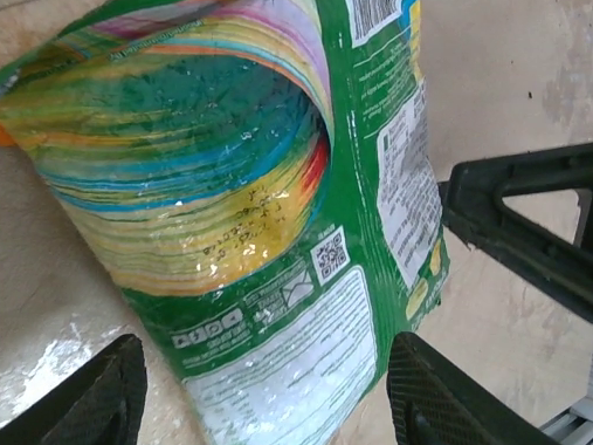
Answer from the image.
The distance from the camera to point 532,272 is 6.0 in.
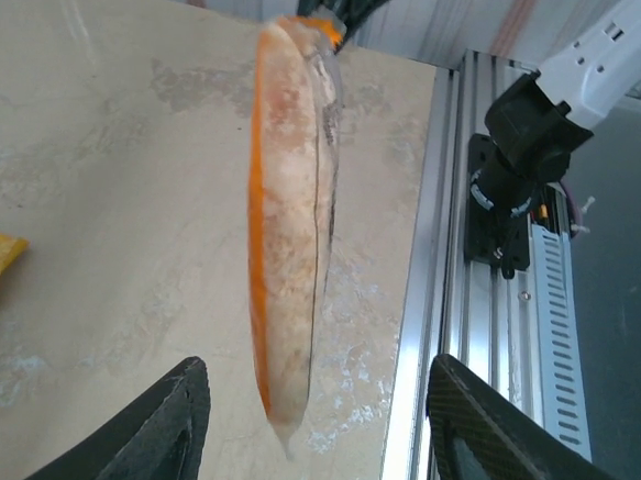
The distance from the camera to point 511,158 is 16.4 in.
